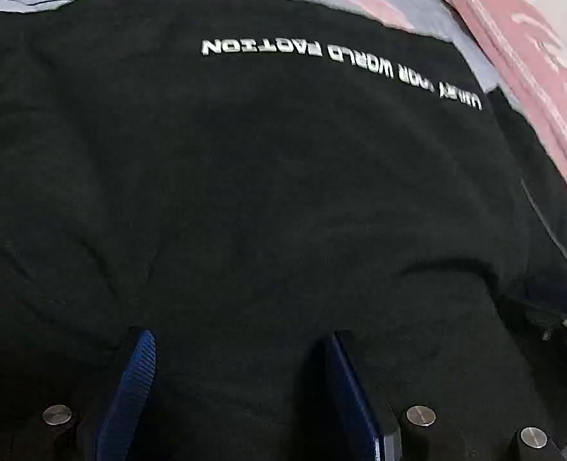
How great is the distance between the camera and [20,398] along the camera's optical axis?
7.8 cm

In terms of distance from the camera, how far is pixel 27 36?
12.8cm

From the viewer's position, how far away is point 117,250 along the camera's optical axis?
4.03 inches

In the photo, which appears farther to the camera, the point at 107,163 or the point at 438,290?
the point at 438,290

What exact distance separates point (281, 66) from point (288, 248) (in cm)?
7.5

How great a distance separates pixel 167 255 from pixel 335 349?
0.053 meters

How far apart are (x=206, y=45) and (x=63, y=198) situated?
0.083 meters

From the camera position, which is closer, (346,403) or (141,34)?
(346,403)

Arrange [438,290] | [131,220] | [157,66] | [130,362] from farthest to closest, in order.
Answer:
[438,290] → [157,66] → [131,220] → [130,362]

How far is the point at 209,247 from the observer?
114 millimetres

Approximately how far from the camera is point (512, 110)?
340 mm

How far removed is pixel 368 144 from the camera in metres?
0.152

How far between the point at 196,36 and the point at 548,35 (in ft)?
3.171

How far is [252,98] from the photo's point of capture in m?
0.137

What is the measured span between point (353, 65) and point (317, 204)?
7.7 cm

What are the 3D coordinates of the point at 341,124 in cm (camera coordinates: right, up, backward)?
(2.3, 4.1, -14.9)

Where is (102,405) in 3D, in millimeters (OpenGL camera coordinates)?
(-36, -36, -70)

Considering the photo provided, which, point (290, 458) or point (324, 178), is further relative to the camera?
point (324, 178)

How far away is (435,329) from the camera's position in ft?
0.468

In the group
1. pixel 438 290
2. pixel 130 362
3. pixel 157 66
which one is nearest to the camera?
pixel 130 362

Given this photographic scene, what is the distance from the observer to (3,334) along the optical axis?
3.26 inches

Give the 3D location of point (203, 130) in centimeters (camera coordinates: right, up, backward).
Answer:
(-2.6, 3.3, -12.4)

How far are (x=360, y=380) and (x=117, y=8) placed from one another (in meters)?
0.170
